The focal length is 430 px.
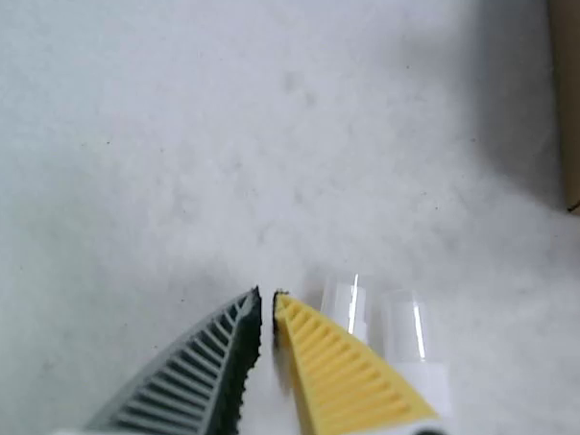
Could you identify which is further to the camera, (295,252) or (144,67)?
(144,67)

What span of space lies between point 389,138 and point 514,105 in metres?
0.059

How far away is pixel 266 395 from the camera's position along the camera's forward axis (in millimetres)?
152

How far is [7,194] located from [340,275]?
0.498 feet

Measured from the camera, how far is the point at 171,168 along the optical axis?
194mm

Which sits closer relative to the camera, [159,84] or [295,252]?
[295,252]

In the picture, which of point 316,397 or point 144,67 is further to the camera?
point 144,67

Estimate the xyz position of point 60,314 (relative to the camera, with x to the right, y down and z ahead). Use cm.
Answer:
(-8.9, 3.8, 17.0)

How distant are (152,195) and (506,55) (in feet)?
0.584

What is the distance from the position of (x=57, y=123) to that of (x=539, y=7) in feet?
0.808

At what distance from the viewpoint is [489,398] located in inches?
5.71

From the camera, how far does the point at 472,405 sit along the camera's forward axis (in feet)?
0.474

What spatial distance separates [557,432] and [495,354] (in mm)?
29

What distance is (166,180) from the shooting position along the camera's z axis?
0.629 ft

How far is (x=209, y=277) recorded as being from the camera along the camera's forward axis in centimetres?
17.1

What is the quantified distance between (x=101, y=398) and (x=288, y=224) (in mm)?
94

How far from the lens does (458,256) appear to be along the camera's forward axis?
0.167 metres

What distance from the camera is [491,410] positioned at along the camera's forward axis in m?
0.143

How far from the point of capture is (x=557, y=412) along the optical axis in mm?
142

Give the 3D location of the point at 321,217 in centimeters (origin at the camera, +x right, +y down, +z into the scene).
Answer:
(1.3, 0.0, 17.8)

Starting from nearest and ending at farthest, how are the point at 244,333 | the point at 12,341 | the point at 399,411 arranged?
1. the point at 399,411
2. the point at 244,333
3. the point at 12,341

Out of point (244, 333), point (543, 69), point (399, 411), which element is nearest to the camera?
point (399, 411)

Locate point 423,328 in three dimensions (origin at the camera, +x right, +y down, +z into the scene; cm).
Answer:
(4.8, 4.0, 15.6)
